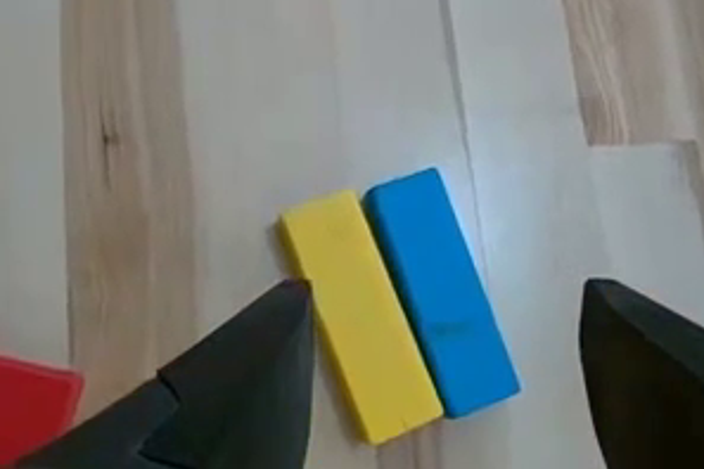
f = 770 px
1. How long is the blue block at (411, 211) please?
It measures roughly 7.4 centimeters.
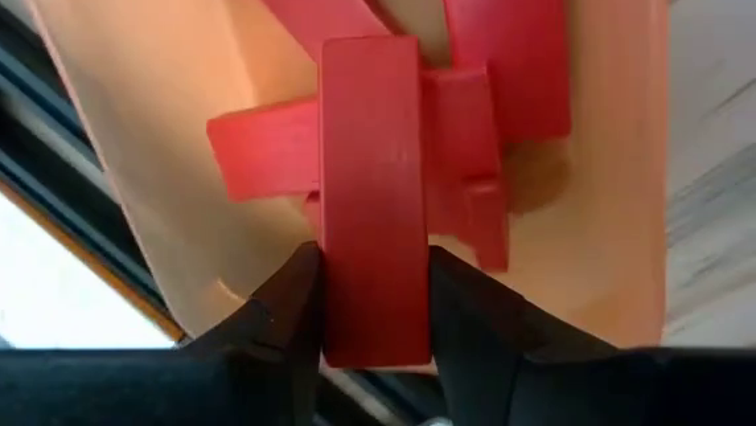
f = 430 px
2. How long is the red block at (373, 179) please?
It measures roughly 7.1 centimeters.
